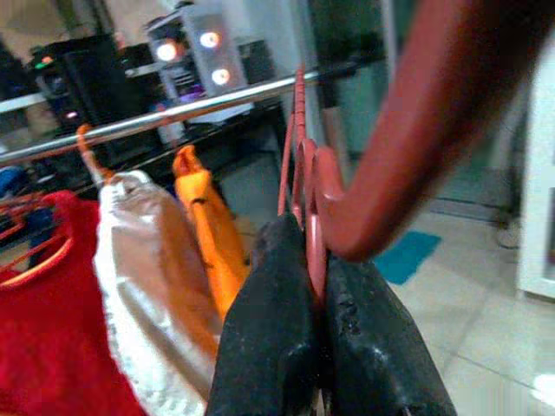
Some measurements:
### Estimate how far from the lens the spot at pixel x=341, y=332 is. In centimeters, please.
It's roughly 6.0 cm from the lens.

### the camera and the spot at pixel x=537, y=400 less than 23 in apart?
no

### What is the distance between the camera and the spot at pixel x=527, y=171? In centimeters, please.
Depth: 90.4 cm.

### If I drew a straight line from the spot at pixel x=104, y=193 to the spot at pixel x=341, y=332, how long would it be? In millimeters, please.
474 mm

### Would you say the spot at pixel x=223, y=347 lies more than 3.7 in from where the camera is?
no

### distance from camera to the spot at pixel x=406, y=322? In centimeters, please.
Estimated at 6.2 cm.

